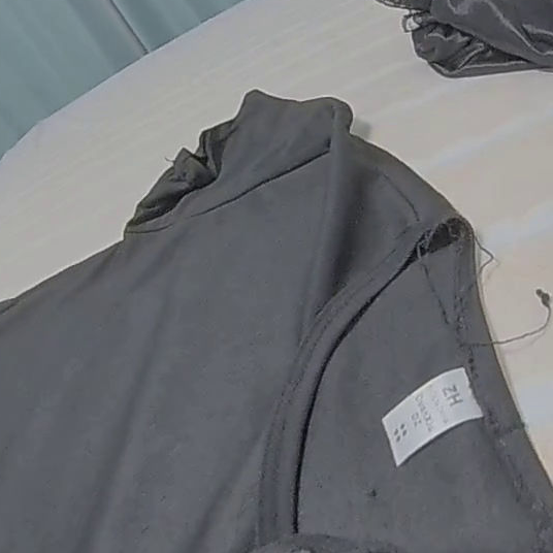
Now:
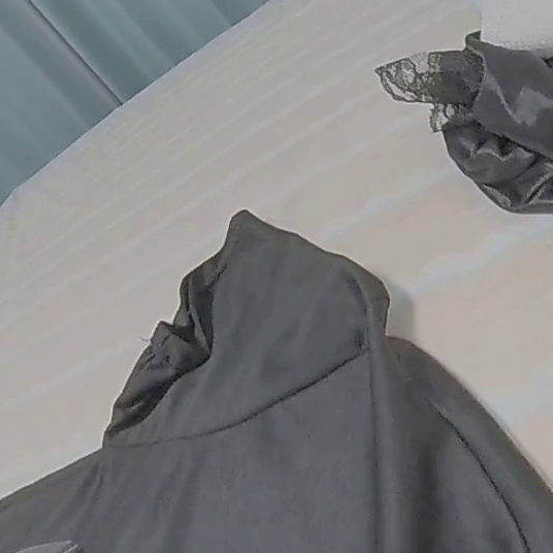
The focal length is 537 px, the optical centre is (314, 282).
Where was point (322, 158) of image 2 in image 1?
[322, 63]
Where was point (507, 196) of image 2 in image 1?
[447, 68]
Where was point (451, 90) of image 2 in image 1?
[420, 1]
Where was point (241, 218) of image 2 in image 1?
[253, 94]
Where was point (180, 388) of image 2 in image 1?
[191, 196]
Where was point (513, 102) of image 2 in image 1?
[454, 0]
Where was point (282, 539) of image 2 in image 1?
[255, 249]
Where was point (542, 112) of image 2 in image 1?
[472, 5]
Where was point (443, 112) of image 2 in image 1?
[413, 18]
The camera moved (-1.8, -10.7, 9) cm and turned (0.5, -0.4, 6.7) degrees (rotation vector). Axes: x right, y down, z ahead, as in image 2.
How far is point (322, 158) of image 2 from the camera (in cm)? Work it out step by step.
Match in image 1: (322, 63)
Lens distortion: too large to triangulate
Depth by eye ≈ 39.0 cm
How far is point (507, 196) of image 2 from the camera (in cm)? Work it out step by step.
Match in image 1: (447, 68)
Lens distortion: too large to triangulate
Depth by eye ≈ 24.7 cm
